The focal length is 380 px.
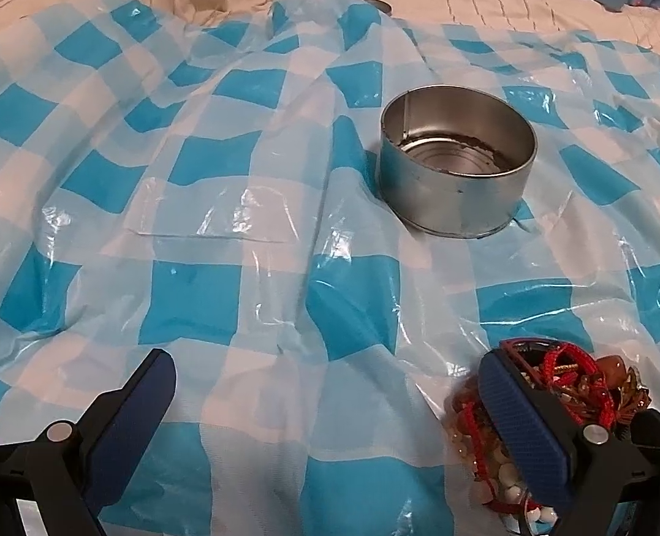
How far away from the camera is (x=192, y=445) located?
0.132m

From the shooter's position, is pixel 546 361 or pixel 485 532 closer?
pixel 485 532

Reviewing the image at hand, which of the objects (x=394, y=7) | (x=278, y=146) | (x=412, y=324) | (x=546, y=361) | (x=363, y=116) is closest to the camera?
(x=546, y=361)

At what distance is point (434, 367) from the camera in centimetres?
16.9

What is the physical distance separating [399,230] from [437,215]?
2.7 cm

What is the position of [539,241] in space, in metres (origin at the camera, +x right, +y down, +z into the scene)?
(0.131, -0.015, 0.210)

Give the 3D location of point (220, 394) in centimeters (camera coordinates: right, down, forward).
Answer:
(-4.7, 5.5, 15.2)

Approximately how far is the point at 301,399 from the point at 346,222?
0.095m

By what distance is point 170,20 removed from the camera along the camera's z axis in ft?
1.232

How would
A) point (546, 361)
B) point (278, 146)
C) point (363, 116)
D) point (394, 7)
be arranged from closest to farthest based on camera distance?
point (546, 361)
point (278, 146)
point (363, 116)
point (394, 7)

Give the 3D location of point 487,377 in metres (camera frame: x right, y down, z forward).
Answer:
(0.049, 0.035, 0.108)

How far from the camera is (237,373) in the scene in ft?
0.554

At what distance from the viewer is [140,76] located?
0.323 metres

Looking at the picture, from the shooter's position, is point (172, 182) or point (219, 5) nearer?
point (172, 182)

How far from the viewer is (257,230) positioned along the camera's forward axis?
21.4 centimetres

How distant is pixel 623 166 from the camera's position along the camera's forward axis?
0.241 m

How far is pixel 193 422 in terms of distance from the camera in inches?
5.42

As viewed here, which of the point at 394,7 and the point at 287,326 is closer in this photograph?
the point at 287,326

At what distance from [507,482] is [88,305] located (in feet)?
0.756

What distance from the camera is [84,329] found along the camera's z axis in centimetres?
18.8

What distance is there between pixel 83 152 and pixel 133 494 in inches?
9.88

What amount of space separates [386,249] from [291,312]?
59 mm

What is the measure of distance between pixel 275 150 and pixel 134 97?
7.98 inches
